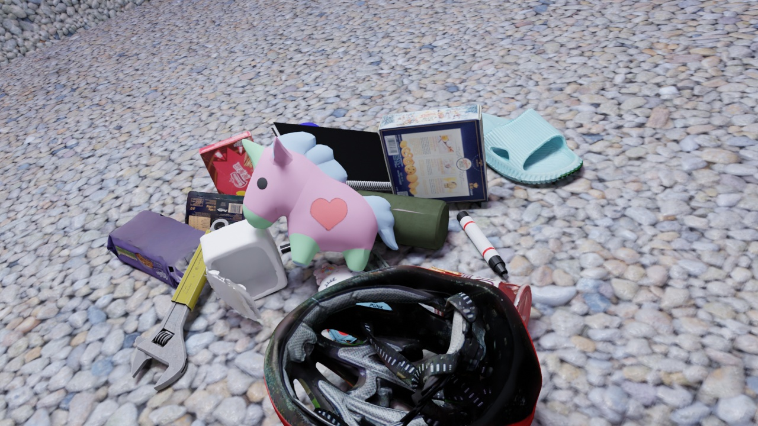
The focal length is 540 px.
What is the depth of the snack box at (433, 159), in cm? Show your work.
Opposite edges: (383, 153), (484, 153)
Physical span ≈ 15.0 cm
Span in pixels = 484 − 383 = 101 px
Depth = focal length × physical span / span in pixels = 540 × 15.0 / 101 = 80.2 cm
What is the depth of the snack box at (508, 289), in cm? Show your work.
Opposite edges: (424, 268), (525, 326)
Physical span ≈ 13.9 cm
Span in pixels = √((525 − 424)² + (326 − 268)²) = 116 px
Depth = focal length × physical span / span in pixels = 540 × 13.9 / 116 = 64.7 cm
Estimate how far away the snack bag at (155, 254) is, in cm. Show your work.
Opposite edges: (112, 231), (186, 269)
Physical span ≈ 13.6 cm
Span in pixels = √((186 − 112)² + (269 − 231)²) = 83 px
Depth = focal length × physical span / span in pixels = 540 × 13.6 / 83 = 88.5 cm
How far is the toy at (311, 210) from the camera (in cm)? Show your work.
Opposite edges: (242, 140), (369, 258)
Physical span ≈ 23.0 cm
Span in pixels = √((369 − 242)² + (258 − 140)²) = 173 px
Depth = focal length × physical span / span in pixels = 540 × 23.0 / 173 = 71.8 cm
